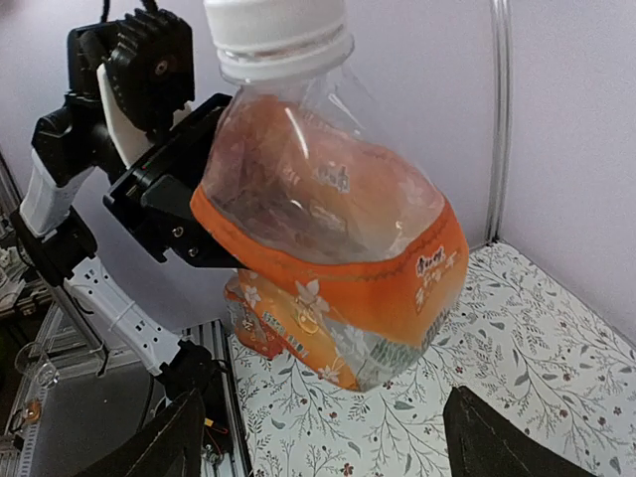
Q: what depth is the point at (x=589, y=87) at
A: That's 435 millimeters.
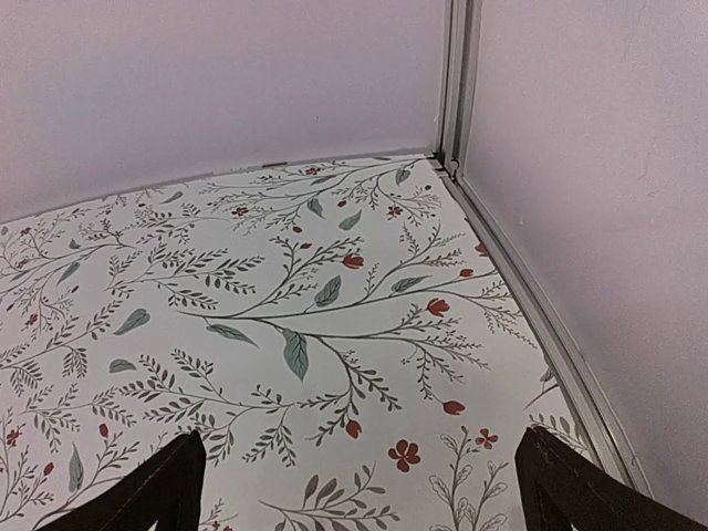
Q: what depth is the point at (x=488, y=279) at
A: That's 269 millimeters.
